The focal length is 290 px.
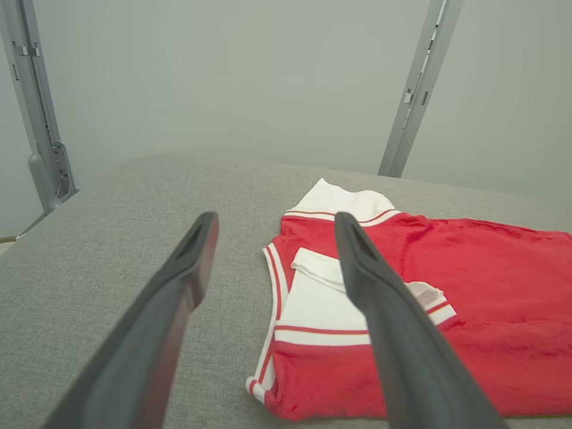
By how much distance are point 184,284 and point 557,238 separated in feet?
1.730

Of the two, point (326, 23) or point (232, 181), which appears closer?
point (232, 181)

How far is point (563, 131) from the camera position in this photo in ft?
2.675

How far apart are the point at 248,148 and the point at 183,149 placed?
192mm

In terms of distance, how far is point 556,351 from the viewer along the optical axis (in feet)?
0.833

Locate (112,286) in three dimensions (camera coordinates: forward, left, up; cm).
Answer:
(25.5, 15.8, -6.6)

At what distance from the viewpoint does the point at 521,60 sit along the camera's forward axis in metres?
0.723

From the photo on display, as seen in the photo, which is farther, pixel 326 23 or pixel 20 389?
pixel 326 23

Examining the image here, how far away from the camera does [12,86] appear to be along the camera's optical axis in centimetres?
59.4

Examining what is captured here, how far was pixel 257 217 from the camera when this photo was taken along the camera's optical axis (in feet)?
1.208

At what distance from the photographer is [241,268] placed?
291 mm

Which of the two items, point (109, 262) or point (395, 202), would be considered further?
point (395, 202)

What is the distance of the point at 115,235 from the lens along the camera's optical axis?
311 mm

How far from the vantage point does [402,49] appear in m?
0.709

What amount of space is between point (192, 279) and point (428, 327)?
5.9 centimetres

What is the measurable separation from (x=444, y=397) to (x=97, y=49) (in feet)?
3.052

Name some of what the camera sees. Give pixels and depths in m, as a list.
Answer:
- garment [482, 310]: 0.283 m

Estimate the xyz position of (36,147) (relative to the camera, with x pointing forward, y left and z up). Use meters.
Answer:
(0.700, 0.657, 0.176)
